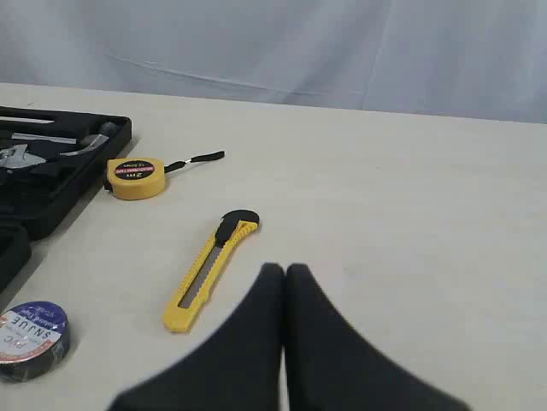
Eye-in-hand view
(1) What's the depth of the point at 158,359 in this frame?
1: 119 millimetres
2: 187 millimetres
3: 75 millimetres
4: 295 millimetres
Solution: 4
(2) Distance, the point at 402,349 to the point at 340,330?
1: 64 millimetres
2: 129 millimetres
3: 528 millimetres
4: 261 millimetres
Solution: 4
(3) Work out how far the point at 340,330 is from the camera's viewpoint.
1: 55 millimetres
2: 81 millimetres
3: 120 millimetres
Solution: 2
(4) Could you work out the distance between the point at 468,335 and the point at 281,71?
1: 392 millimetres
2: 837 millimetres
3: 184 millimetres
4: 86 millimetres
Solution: 2
